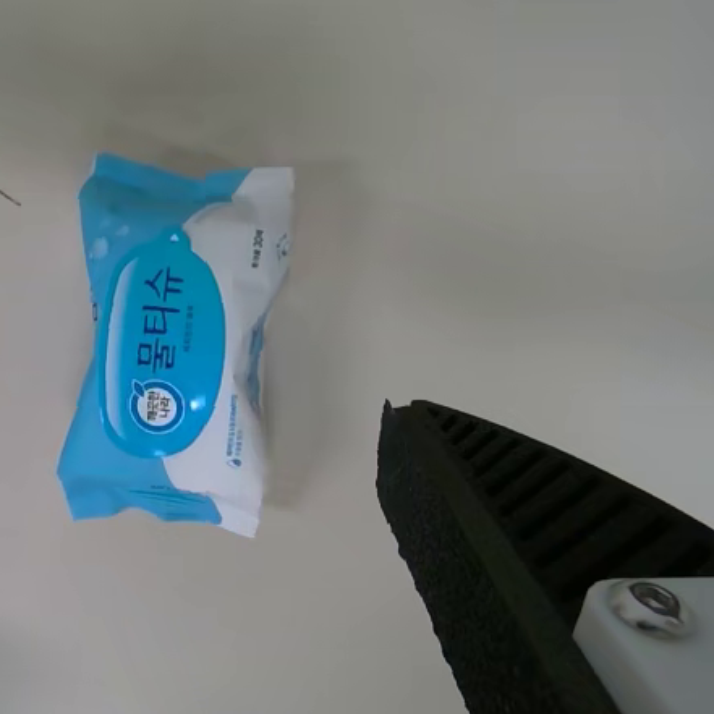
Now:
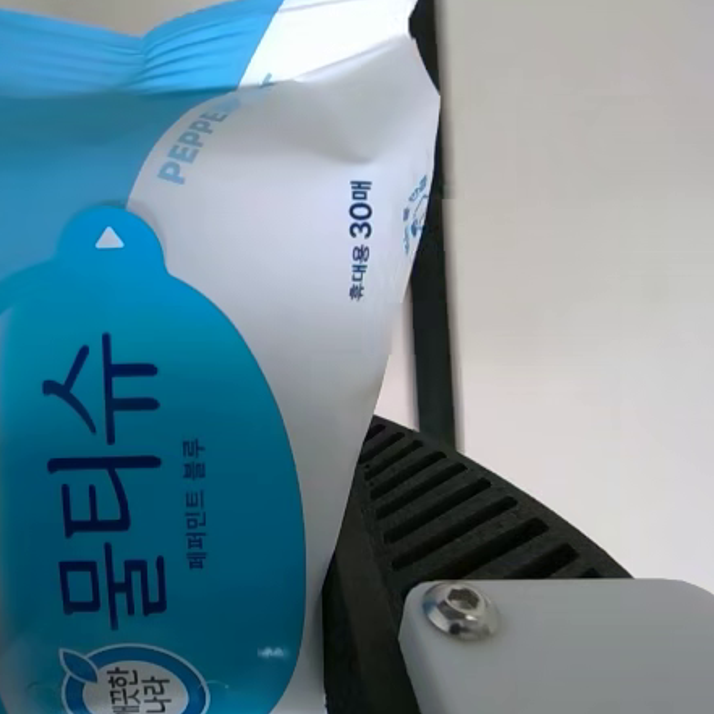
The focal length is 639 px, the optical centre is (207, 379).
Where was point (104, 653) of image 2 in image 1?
moved
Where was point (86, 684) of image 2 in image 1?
moved
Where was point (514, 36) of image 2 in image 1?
out of view
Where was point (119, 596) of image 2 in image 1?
moved
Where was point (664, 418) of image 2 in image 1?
out of view
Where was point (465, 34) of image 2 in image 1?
out of view
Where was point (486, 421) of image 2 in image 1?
out of view
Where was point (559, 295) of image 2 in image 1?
out of view
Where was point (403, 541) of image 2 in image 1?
on the gripper
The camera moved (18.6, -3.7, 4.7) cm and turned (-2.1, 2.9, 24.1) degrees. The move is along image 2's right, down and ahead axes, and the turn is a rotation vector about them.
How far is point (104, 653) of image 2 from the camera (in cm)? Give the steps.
In image 1: it moved, so can't triangulate
Depth by eye ≈ 8.0 cm
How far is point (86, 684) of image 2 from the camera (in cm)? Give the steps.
In image 1: it moved, so can't triangulate
Depth by eye ≈ 8.1 cm
